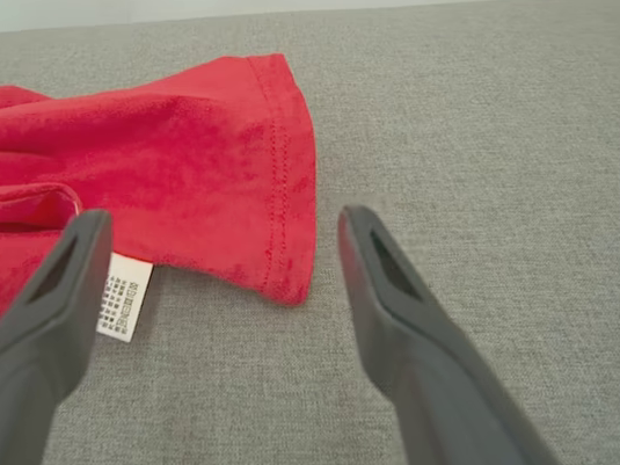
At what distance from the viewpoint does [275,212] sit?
21.6cm

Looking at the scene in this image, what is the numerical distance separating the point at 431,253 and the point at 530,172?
7.4 cm

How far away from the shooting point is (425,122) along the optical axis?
304 mm

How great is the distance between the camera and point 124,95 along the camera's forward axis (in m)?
0.22

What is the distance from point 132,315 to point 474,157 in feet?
0.59

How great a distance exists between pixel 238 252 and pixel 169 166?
0.05 meters

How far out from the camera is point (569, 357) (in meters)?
0.21

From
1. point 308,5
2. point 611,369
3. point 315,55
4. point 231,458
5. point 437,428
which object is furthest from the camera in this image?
point 308,5

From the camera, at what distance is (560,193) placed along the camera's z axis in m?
0.27

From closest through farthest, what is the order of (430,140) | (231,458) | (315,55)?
(231,458)
(430,140)
(315,55)

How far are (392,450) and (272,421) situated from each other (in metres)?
0.04

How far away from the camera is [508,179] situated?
0.27 m

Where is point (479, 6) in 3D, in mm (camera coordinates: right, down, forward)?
(130, -176, 448)

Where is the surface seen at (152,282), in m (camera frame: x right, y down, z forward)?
(-0.065, 0.020, 0.228)

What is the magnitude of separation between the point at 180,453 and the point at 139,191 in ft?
0.32

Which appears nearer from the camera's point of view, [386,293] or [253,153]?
[386,293]

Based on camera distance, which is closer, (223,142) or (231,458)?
(231,458)

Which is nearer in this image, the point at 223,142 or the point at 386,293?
the point at 386,293

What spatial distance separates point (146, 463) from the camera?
0.18 m

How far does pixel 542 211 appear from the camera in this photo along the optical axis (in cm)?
25.7

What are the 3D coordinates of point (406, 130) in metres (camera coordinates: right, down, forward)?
(0.049, -0.053, 0.299)

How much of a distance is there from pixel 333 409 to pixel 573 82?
9.94 inches

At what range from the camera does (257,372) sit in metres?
0.20
